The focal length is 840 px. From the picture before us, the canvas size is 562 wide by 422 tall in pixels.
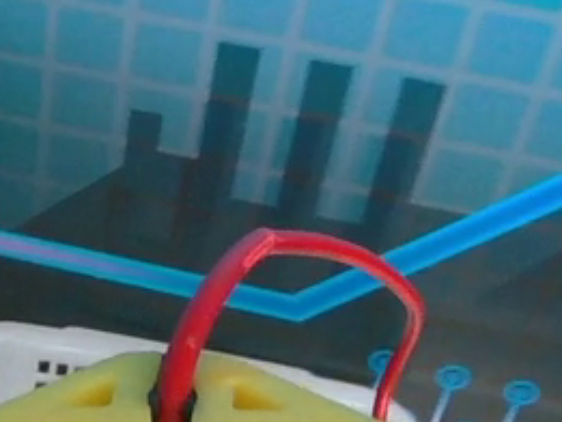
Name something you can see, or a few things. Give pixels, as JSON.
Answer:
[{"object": "red cable", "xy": [220, 280]}]

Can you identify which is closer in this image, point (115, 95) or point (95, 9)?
point (95, 9)

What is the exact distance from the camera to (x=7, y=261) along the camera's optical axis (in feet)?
1.539

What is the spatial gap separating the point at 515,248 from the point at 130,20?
0.723 ft

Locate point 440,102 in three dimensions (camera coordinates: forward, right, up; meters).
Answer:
(0.396, 0.072, 0.051)

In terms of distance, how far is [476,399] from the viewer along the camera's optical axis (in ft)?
1.634

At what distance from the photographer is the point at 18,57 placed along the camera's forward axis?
395mm

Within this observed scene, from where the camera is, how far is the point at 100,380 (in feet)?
0.275

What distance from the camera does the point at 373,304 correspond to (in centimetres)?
46.6

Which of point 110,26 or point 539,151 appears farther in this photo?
point 539,151

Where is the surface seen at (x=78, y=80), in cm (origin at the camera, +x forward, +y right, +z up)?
(40.1, -9.9, 6.3)

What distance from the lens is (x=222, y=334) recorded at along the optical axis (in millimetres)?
488

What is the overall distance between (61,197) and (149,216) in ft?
0.159

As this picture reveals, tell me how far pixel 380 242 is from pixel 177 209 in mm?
104

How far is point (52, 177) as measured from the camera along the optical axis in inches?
17.10

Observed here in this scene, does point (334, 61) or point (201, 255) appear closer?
point (334, 61)

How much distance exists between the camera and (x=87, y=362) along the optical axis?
475 millimetres

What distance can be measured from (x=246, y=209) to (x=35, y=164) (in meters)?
0.113
